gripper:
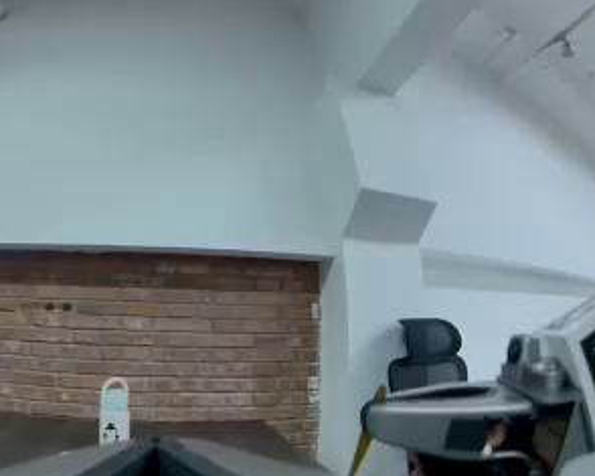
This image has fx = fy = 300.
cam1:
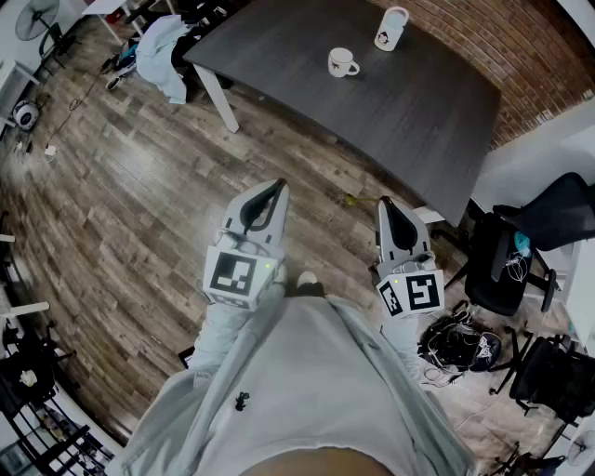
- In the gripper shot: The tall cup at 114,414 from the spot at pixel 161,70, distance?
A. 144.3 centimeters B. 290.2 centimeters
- A. 144.3 centimeters
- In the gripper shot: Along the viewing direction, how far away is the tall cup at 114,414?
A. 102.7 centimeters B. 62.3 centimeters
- B. 62.3 centimeters
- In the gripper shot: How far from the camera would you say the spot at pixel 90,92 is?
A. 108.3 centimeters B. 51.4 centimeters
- A. 108.3 centimeters
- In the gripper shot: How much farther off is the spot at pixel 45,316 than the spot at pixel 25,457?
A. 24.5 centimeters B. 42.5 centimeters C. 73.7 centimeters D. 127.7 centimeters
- B. 42.5 centimeters
